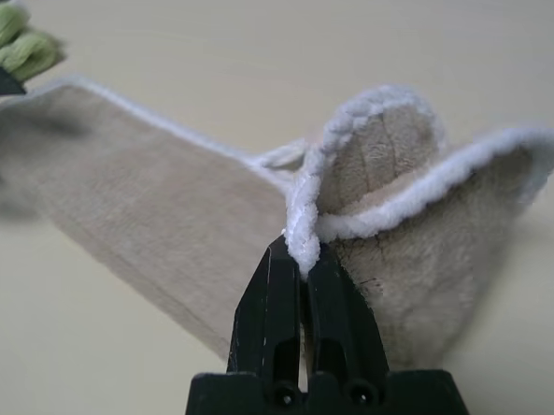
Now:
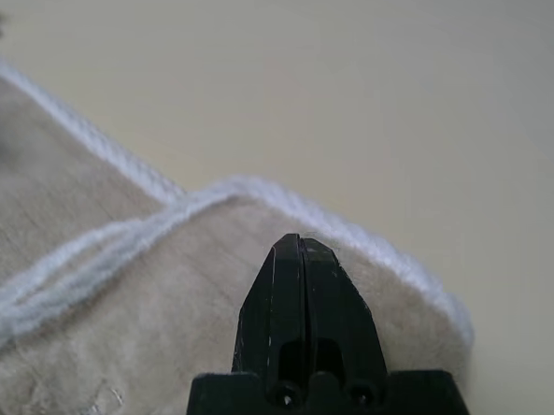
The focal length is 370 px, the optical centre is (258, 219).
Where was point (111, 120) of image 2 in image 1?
[161, 102]
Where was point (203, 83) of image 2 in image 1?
[222, 64]
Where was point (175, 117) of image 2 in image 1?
[205, 92]
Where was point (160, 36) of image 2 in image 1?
[184, 34]
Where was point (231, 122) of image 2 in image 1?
[246, 89]
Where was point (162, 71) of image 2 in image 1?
[190, 61]
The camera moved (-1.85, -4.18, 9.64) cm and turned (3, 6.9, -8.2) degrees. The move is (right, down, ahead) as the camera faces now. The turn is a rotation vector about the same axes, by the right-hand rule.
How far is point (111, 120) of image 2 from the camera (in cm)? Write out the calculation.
In image 1: (161, 102)
Lens distortion: small
Corrected for the turn = (161, 102) rotated by (-3, -6.9, 8.2) degrees = (131, 103)
Disparity in x = 131 − 111 = 20 px
Pixels from centre = 131 − 258 = -127 px
Depth = (focal length × move right − pixels from centre × move ahead) ÷ disparity = (370 × (-1.85) − (-127) × 9.64) ÷ 20 = (-684.5 − (-1224.28)) ÷ 20 = 539.78 ÷ 20 = 27.0 cm
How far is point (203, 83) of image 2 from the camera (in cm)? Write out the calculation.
In image 1: (222, 64)
Lens distortion: small
Corrected for the turn = (222, 64) rotated by (-3, -6.9, 8.2) degrees = (199, 77)
Disparity in y = 77 − 83 = -6 px, too small to triangulate
Estimated depth ≈ 30.3 cm
